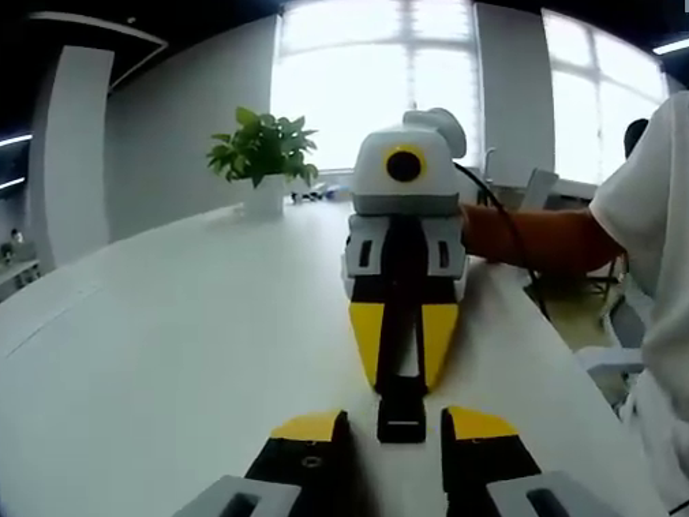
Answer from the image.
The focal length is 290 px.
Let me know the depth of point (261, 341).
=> about 204 millimetres
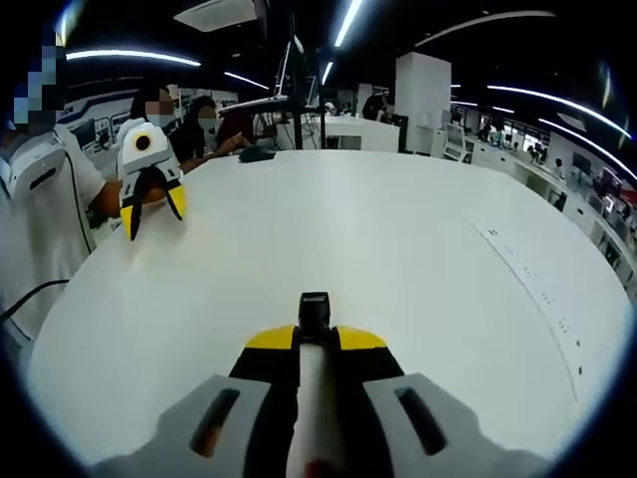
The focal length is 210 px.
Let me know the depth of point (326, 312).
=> about 136 millimetres
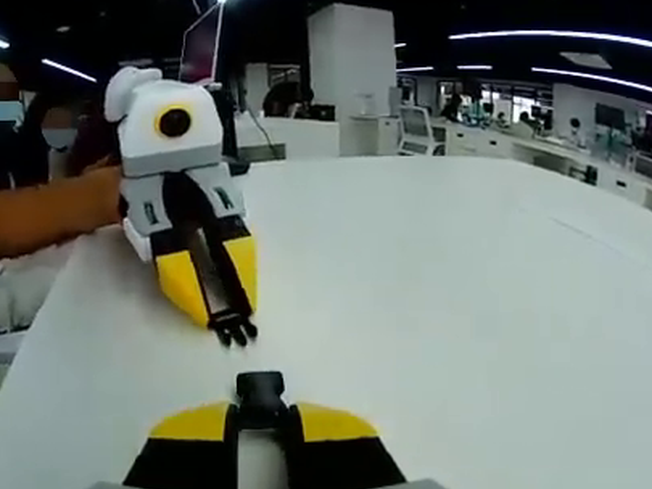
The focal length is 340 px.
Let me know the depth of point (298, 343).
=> about 174 millimetres
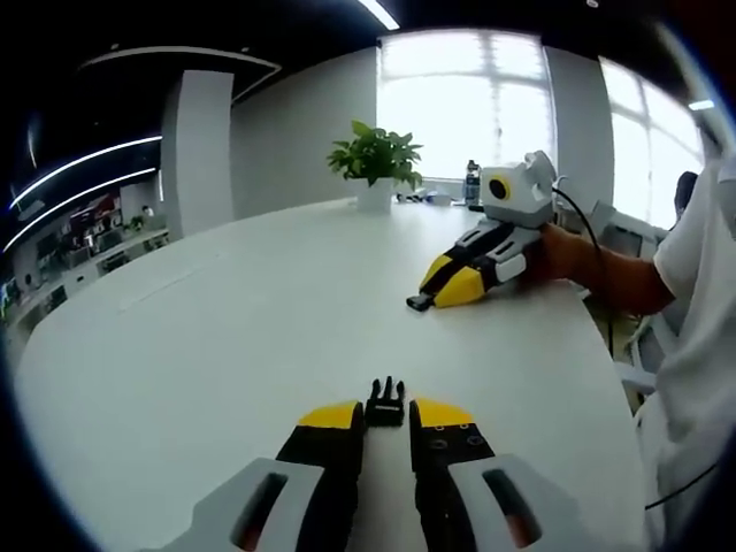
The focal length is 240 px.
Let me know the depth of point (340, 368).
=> about 161 millimetres
